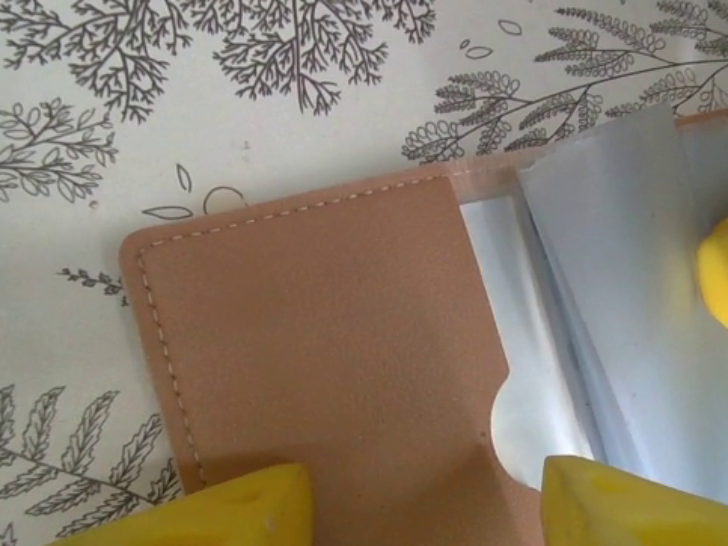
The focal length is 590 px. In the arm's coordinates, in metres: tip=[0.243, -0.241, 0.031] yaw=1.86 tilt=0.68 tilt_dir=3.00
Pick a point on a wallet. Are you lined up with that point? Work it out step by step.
Wallet: pixel (326, 329)
Spot straight below the gripper: (399, 472)
Gap right in the image ≈ -0.013 m
Gap up in the image ≈ 0.026 m
Image right, in the arm's axes = (cos(yaw), sin(yaw)) = (cos(1.86), sin(1.86)) = (-0.285, 0.958)
Image up, in the arm's axes = (-sin(yaw), cos(yaw)) = (-0.958, -0.285)
Move = gap right × image right + gap up × image up = -0.013 × (-0.285, 0.958) + 0.026 × (-0.958, -0.285) = (-0.021, -0.020) m
Goal = tip + move = (0.243, -0.241) + (-0.021, -0.020) = (0.222, -0.261) m
Distance to move = √((-0.021)² + (-0.020)²) = 0.029 m
Lined up (within 0.02 m)? 0.029 ≥ 0.02, so no
